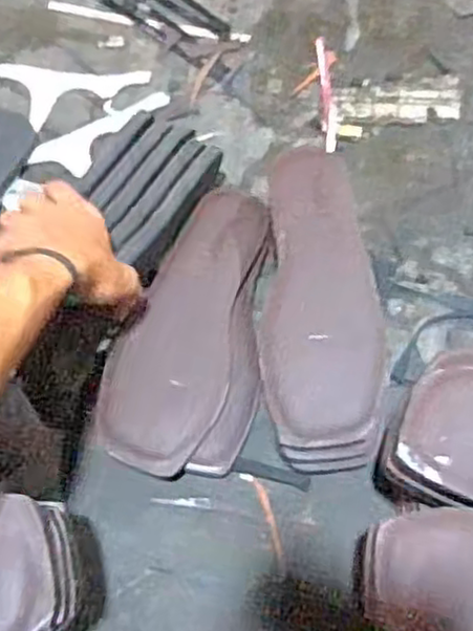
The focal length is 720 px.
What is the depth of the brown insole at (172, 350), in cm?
59.9
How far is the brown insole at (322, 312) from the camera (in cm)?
59.0
